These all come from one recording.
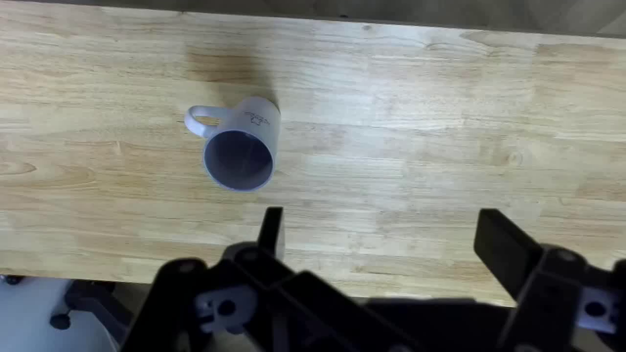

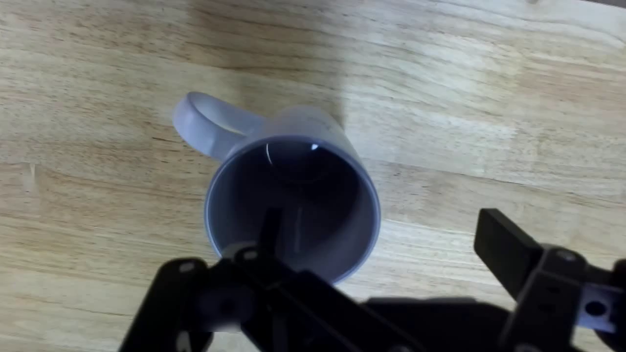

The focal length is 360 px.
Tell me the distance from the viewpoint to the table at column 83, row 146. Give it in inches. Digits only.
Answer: 11.4
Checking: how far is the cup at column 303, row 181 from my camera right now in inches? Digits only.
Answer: 11.4
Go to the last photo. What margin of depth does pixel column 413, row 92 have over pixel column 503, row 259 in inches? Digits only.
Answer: 5.3
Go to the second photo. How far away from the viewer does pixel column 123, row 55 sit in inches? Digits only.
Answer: 10.4
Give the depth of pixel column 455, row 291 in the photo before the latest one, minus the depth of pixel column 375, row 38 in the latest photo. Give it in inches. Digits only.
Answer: 17.8
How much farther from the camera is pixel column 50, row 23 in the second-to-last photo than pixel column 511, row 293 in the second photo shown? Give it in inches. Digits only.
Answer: 12.8
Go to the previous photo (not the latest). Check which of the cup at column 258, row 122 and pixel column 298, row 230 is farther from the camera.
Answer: pixel column 298, row 230
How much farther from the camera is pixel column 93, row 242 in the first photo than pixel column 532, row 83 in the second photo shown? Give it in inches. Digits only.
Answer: 15.8
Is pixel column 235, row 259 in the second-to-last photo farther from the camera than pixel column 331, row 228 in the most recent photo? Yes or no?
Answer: No
